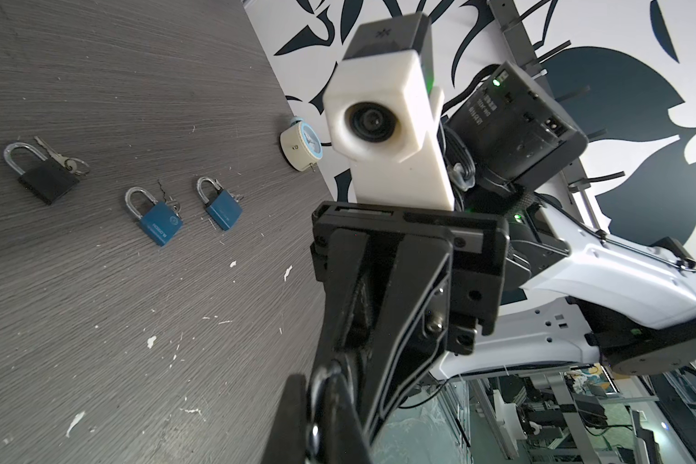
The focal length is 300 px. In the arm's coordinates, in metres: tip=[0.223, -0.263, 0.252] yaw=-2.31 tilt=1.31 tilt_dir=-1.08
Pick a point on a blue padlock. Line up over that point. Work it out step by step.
Blue padlock: pixel (160, 222)
Spot straight below the gripper: (35, 450)
Gap right in the image: about 0.017 m
Gap up in the image: about 0.189 m
Image right, in the arm's axes = (cos(yaw), sin(yaw)) = (cos(-2.31), sin(-2.31)) = (-0.674, -0.739)
Image up, in the arm's axes = (-sin(yaw), cos(yaw)) = (0.739, -0.674)
Move = gap right * image right + gap up * image up = 0.017 * (-0.674, -0.739) + 0.189 * (0.739, -0.674) = (0.128, -0.140) m
Goal = tip + move = (0.223, -0.263) + (0.128, -0.140) = (0.351, -0.403) m
Length of the move = sqrt(0.128^2 + (-0.140)^2) = 0.190 m
Lined up before moving (within 0.02 m)? 0.190 >= 0.02, so no
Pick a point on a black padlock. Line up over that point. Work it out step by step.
Black padlock: pixel (48, 180)
Spot straight below the gripper: (35, 450)
Gap right in the image: about -0.079 m (as if seen from straight overhead; perspective puts the point's pixel right of the landing spot)
Gap up in the image: about 0.173 m
Image right, in the arm's axes = (cos(yaw), sin(yaw)) = (cos(-2.31), sin(-2.31)) = (-0.674, -0.739)
Image up, in the arm's axes = (-sin(yaw), cos(yaw)) = (0.739, -0.674)
Move = gap right * image right + gap up * image up = -0.079 * (-0.674, -0.739) + 0.173 * (0.739, -0.674) = (0.181, -0.058) m
Goal = tip + move = (0.223, -0.263) + (0.181, -0.058) = (0.404, -0.321) m
Length of the move = sqrt(0.181^2 + (-0.058)^2) = 0.190 m
Lined up before moving (within 0.02 m)? 0.190 >= 0.02, so no
